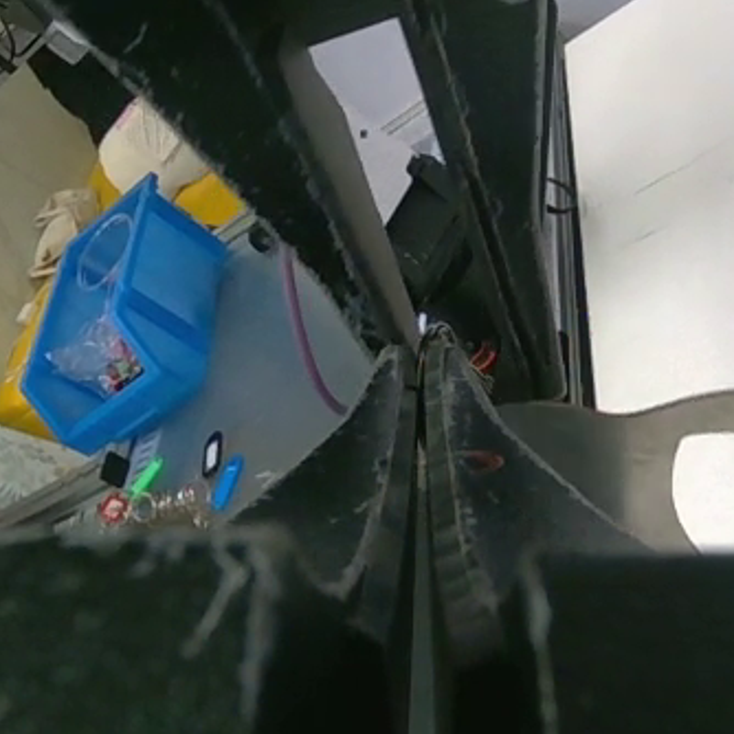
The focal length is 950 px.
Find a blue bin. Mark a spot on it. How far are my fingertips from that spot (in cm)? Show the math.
Where the fingertips would meet: at (423, 364), depth: about 14.9 cm
Blue bin: at (141, 264), depth: about 90.3 cm
Forward = object depth - fingertip depth = 90.3 - 14.9 = 75.4 cm
Right of the fingertips: about -27.5 cm
Down from the fingertips: about -0.4 cm
Distance = sqrt(forward^2 + right^2 + down^2) = sqrt(75.4^2 + (-27.5)^2 + (-0.4)^2) = 80.3 cm
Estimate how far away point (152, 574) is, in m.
0.03
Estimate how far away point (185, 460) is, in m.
0.83
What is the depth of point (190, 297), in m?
0.93
